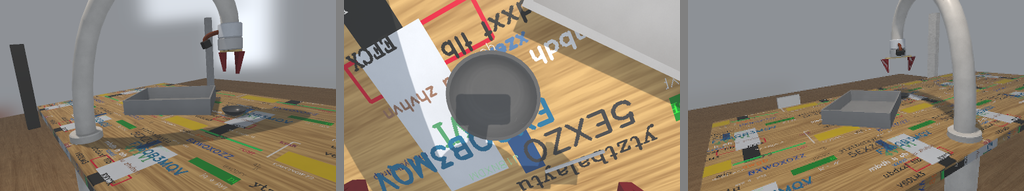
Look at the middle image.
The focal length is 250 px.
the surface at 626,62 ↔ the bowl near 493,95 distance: 0.119 m
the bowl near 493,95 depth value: 0.227 m
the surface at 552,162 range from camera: 0.250 m
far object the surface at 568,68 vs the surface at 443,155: the surface at 443,155
